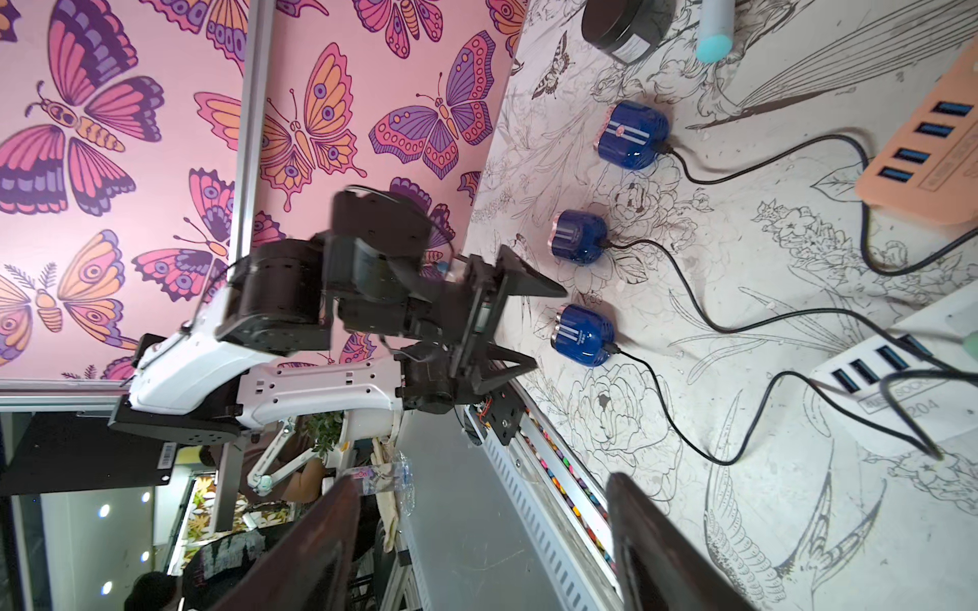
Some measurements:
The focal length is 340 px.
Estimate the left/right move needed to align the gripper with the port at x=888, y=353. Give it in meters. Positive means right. +0.211
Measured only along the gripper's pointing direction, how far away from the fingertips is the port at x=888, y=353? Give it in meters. 0.087
